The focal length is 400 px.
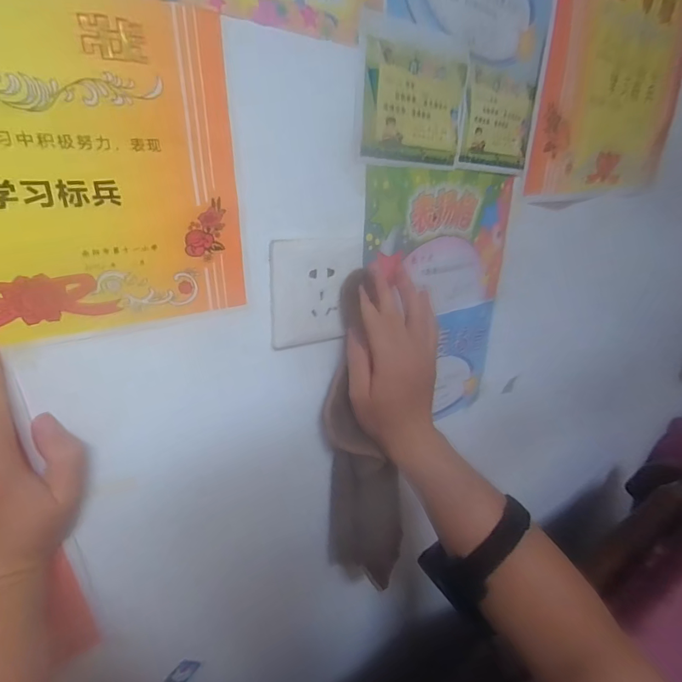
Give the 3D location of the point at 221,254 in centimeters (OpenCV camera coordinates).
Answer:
(-8.5, -6.2, 28.2)

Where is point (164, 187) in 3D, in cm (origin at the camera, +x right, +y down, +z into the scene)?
(-11.1, -9.7, 25.0)

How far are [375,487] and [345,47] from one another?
393 millimetres

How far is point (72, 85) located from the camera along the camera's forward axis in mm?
211

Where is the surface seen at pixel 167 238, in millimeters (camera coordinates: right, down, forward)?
(-113, -67, 259)

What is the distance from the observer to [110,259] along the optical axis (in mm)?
245

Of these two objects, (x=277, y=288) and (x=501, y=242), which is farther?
(x=501, y=242)

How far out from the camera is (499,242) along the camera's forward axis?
1.502ft

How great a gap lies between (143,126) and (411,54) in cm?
21.5

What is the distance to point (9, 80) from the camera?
0.646ft

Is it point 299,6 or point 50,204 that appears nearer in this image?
point 50,204

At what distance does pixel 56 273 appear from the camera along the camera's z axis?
23.1 centimetres

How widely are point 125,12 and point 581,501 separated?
1.353 m

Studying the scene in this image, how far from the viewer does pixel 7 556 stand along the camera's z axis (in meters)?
0.222

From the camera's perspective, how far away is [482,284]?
1.538ft

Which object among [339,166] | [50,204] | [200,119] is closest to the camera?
[50,204]

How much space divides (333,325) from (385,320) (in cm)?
4.6

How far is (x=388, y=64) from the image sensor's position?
306 mm

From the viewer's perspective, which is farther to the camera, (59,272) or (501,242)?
(501,242)

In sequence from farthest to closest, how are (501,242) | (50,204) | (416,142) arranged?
(501,242) > (416,142) > (50,204)

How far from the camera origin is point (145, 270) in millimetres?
257

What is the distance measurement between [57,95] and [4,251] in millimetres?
88

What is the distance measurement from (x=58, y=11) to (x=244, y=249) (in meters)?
0.152
